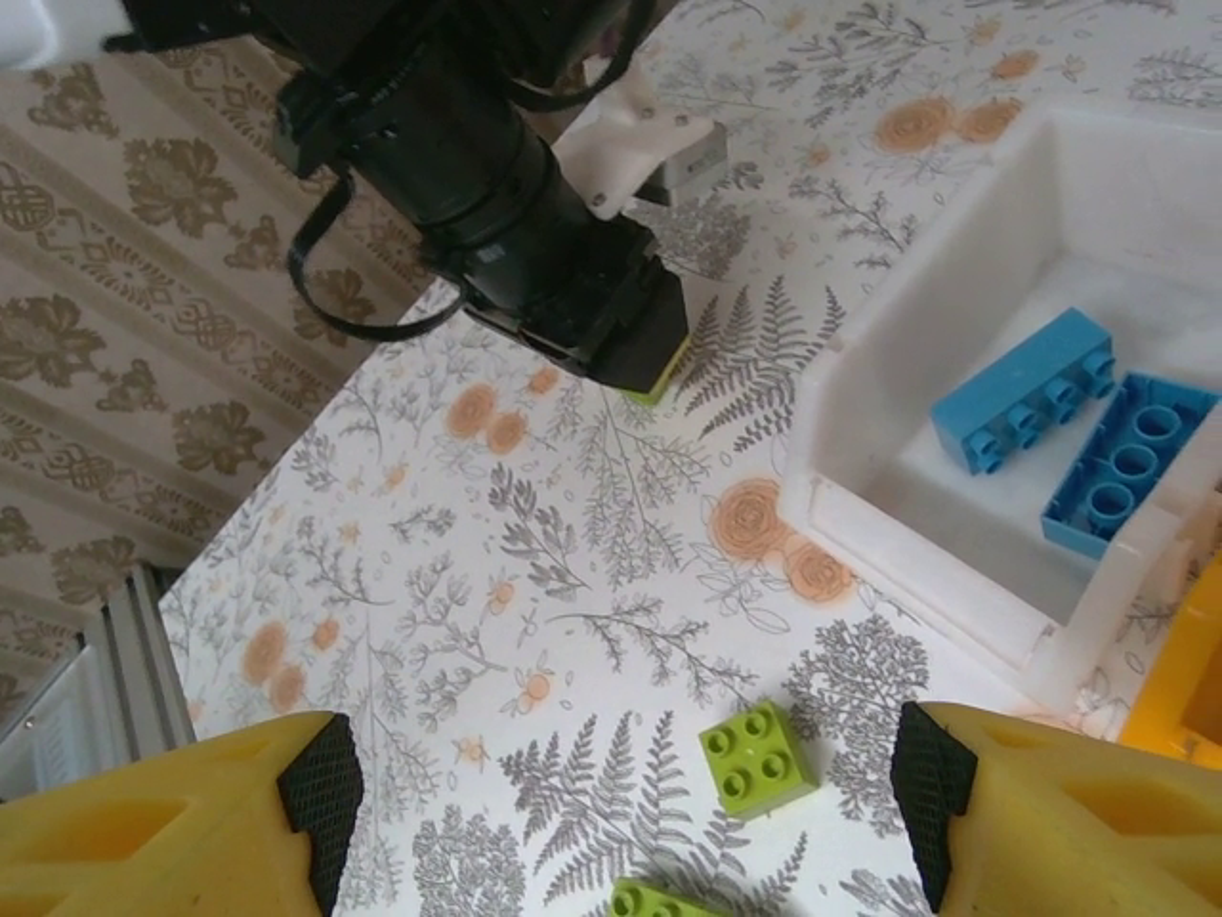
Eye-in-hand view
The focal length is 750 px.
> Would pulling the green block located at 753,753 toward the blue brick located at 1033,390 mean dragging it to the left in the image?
no
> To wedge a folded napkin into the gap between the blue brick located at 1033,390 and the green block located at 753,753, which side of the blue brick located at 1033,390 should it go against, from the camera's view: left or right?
left
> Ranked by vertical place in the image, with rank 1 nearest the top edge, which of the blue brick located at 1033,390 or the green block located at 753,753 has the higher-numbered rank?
the green block
